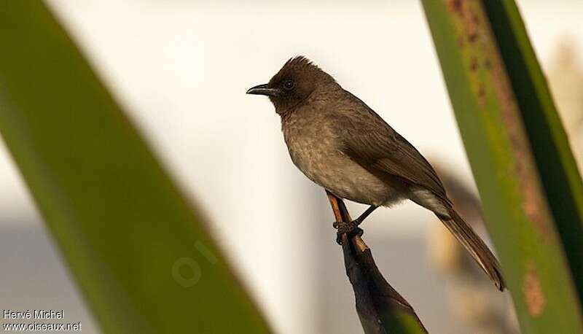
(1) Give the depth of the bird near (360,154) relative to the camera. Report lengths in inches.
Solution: The distance between the lens and the bird near (360,154) is 30.8in.
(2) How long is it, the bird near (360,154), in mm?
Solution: The estimate for the length of the bird near (360,154) is 173mm.
